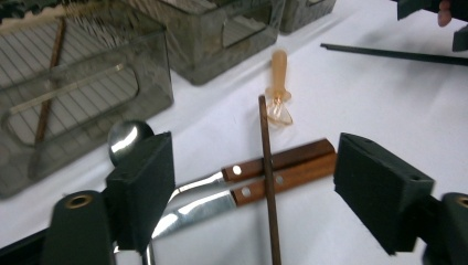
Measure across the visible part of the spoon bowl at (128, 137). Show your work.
Actual size: about 3.3 cm
Edge pixels: (109, 149), (144, 121)
Size in pixels = sqrt((144 - 109)^2 + (149 - 121)^2) = 45 px
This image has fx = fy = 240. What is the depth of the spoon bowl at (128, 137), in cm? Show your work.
Depth = focal length * actual size / size in pixels = 240 * 3.3 / 45 = 17.6 cm
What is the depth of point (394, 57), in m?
0.332
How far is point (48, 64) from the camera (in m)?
0.261
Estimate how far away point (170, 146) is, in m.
0.097
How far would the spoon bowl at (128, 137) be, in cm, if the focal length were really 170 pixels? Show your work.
Depth = focal length * actual size / size in pixels = 170 * 3.3 / 45 = 12.5 cm
